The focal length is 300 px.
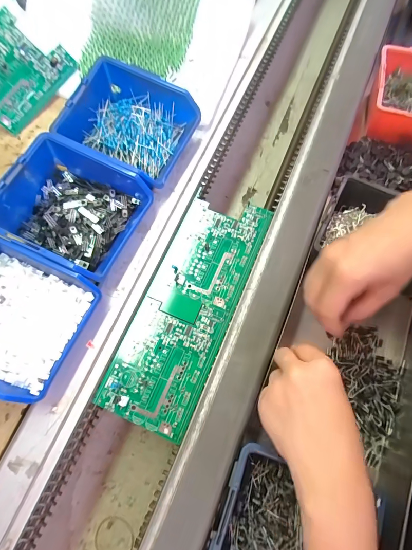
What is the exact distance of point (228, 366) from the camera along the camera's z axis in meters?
0.296

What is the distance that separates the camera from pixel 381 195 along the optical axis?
1.167ft

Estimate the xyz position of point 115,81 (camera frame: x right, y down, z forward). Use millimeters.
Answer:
(-110, -236, 369)

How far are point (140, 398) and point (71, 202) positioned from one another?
0.713ft

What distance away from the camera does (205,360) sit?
310mm

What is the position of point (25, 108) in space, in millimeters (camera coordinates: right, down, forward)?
(-235, -217, 394)

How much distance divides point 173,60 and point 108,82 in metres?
0.109

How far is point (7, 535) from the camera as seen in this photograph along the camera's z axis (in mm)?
264

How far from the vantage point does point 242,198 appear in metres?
0.483

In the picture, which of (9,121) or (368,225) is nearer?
(368,225)

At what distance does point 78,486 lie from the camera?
0.364m

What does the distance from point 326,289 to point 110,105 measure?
327 millimetres

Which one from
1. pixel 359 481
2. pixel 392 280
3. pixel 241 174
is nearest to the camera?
pixel 359 481

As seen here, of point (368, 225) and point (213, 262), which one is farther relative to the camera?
point (213, 262)

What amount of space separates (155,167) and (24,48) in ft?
0.767

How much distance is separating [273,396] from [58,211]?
0.282 metres

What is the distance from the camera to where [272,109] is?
533 mm

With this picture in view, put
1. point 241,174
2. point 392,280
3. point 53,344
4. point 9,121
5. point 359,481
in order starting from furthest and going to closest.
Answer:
point 241,174 > point 9,121 > point 53,344 > point 392,280 > point 359,481

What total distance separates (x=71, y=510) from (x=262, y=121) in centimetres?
62.5

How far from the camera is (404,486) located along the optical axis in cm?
31.9

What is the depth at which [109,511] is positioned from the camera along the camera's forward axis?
35.6 cm

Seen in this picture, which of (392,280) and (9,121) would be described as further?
(9,121)

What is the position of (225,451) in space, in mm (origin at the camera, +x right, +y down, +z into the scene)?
(18, 160, 274)
